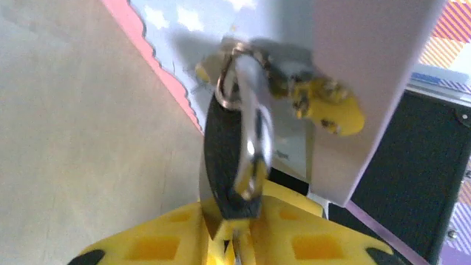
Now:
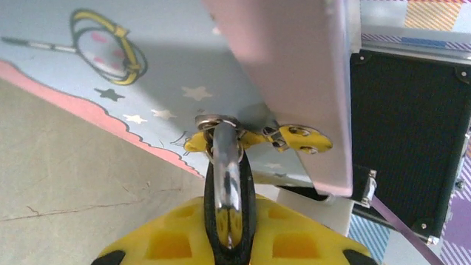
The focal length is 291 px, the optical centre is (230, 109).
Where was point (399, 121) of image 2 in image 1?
[394, 157]
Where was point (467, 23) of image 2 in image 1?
[466, 63]
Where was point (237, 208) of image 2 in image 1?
moved
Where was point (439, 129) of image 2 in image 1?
[435, 172]
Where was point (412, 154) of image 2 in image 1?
[406, 195]
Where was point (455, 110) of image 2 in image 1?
[453, 154]
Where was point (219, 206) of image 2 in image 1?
moved
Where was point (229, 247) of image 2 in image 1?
moved
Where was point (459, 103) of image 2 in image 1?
[458, 146]
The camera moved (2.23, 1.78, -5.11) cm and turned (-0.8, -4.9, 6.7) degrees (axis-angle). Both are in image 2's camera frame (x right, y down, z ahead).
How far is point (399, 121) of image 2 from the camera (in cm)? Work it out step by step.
Match in image 1: (394, 157)
Lens distortion: small
With the camera's turn undone = (394, 157) rotated by (0.8, 4.9, -6.7) degrees = (433, 133)
Parallax in x = 433 - 399 = 34 px
Pixels from centre = 433 - 230 = 203 px
Depth = (focal length × move right - pixels from centre × move ahead) / parallax = (291 × 2.23 - 203 × (-5.11)) / 34 = (648.93 - (-1037.33)) / 34 = 1686.26 / 34 = 49.6 cm
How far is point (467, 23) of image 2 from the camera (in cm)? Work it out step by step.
Match in image 1: (466, 63)
Lens distortion: small
With the camera's turn undone = (466, 63) rotated by (0.8, 4.9, -6.7) degrees = (503, 24)
Parallax in x = 503 - 467 = 36 px
Pixels from centre = 503 - 230 = 273 px
Depth = (focal length × move right - pixels from centre × move ahead) / parallax = (291 × 2.23 - 273 × (-5.11)) / 36 = (648.93 - (-1395.03)) / 36 = 2043.96 / 36 = 56.8 cm
